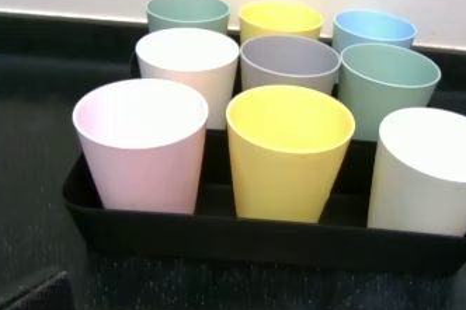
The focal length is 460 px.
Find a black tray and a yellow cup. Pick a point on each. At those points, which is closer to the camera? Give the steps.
Black tray: pixel (275, 248), depth: about 28.2 cm
Yellow cup: pixel (289, 152), depth: about 24.3 cm
Compare the depths: 24.3 < 28.2
Closer: yellow cup
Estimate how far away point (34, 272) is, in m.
0.274
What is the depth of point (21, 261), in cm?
28.0
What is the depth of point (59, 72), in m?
0.485
